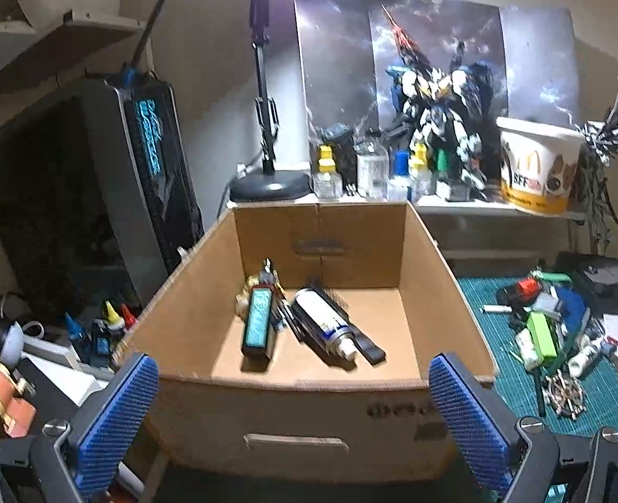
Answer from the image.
Query: What is the distance between the camera and the spot at (457, 385) (inches)? Round it. Answer in JSON.
Result: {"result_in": 3}
Query: Please estimate how far the spot at (36, 152) lies from the spot at (40, 404). Report lengths in inches. Round it. Answer in JSON.
Result: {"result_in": 17}
Query: the camera and the spot at (377, 64) more than 10 inches apart? Answer in JSON.
Result: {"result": true}
Query: How far does the spot at (40, 404) lie from the point of view of this shot (inches)? Round it. Answer in JSON.
Result: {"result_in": 12}
Query: please estimate depth for the spot at (326, 122)
Report lengths in inches. Round it. Answer in JSON.
Result: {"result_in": 21}
Query: How far is the spot at (53, 204) from me, looking through this camera (inches)? Round it. Answer in JSON.
Result: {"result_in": 19}
Query: what is distance between the spot at (377, 64) and the spot at (53, 204)
Report lengths in inches. Round it. Answer in JSON.
Result: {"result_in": 26}
